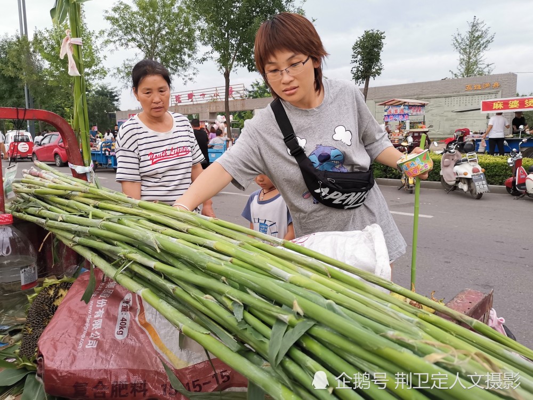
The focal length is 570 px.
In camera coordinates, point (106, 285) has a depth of 159.3 centimeters.
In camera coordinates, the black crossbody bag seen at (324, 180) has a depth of 176.5 centimeters.
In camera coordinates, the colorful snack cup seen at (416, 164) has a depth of 181.1 centimeters.
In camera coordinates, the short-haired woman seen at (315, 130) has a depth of 183.3 centimeters.
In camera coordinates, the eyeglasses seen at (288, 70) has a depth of 175.7 centimeters.
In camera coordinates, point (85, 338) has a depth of 143.3 centimeters.
